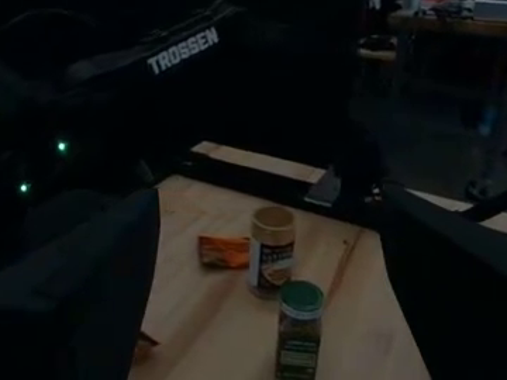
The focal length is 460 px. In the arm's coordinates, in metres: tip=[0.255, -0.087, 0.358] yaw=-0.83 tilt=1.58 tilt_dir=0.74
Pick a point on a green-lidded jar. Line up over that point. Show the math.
Green-lidded jar: at (300, 327)
Spot straight below the gripper: below the picture
Gap right in the picture ~ 0.087 m
Gap up in the picture ~ 0.264 m
Picture right, in the arm's axes = (cos(yaw), sin(yaw)) = (cos(-0.83), sin(-0.83)) = (0.675, -0.738)
Picture up, in the arm's axes = (-sin(yaw), cos(yaw)) = (0.738, 0.675)
Move = gap right * picture right + gap up * picture up = 0.087 * (0.675, -0.738) + 0.264 * (0.738, 0.675) = (0.254, 0.114) m
Target = tip + move = (0.255, -0.087) + (0.254, 0.114) = (0.509, 0.027) m
Distance to move = sqrt(0.254**2 + 0.114**2) = 0.278 m
Lined up already (within 0.02 m)? 0.278 >= 0.02, so no
